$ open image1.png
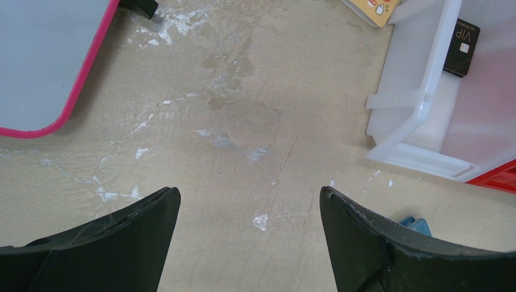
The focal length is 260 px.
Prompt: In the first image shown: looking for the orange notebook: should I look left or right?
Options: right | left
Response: right

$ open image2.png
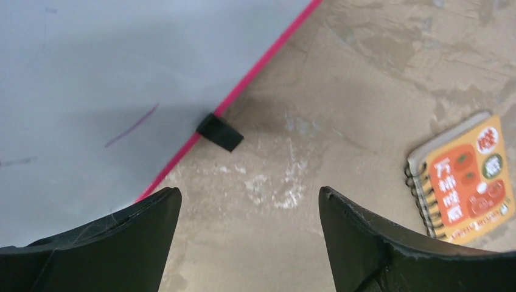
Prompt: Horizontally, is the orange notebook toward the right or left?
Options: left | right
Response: right

